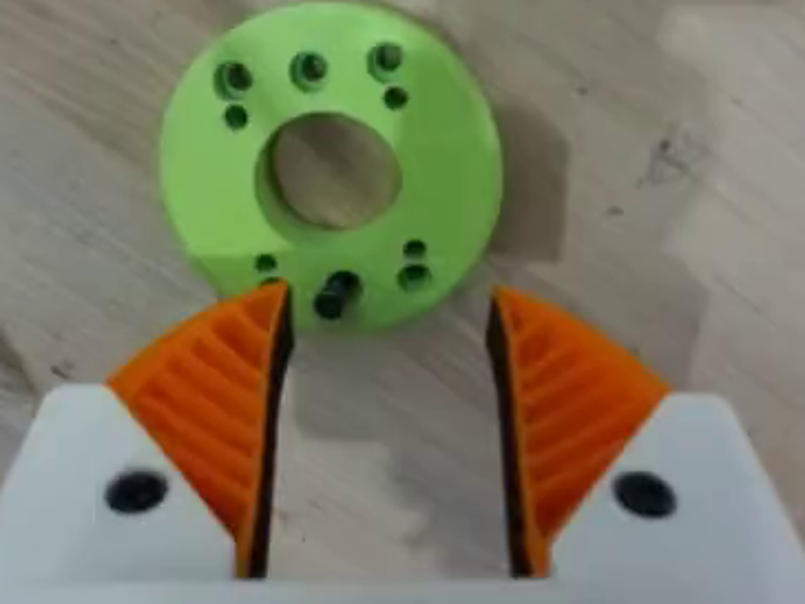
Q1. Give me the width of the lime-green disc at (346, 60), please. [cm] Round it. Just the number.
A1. 9

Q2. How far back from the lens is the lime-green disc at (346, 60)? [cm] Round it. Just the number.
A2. 19

